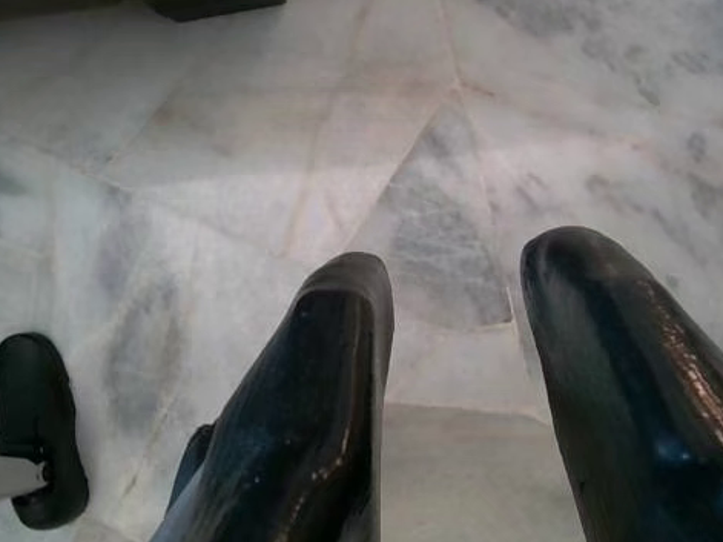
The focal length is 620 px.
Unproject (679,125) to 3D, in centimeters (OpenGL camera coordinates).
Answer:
(34.5, 15.9, -66.4)

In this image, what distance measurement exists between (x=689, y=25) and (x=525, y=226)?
290 millimetres

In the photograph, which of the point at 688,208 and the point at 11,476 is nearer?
the point at 11,476

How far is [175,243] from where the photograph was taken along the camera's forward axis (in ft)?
2.110

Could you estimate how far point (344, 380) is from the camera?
63 mm

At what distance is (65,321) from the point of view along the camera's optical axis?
0.638 m

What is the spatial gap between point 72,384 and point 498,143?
507 millimetres

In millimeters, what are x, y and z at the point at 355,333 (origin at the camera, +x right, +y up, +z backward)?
(-1, -7, -70)

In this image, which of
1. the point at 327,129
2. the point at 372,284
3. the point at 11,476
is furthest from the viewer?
the point at 327,129

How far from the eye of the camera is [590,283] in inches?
3.05

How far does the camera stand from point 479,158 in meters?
0.657

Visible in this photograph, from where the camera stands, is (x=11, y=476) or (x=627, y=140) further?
(x=627, y=140)

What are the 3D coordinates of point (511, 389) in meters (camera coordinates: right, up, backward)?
(0.156, -0.122, -0.652)

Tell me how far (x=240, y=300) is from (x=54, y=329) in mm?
191

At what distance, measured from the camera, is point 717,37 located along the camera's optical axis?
666mm

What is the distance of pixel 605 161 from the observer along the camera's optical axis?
0.662 m

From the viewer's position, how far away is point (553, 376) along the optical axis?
0.289ft

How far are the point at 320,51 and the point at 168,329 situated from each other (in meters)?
0.332

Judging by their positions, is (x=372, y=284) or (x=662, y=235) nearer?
(x=372, y=284)

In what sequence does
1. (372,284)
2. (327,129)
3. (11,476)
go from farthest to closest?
(327,129) > (11,476) > (372,284)

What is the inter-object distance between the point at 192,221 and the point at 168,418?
202 mm

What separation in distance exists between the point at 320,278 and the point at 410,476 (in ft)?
1.991

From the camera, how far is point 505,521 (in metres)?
0.651
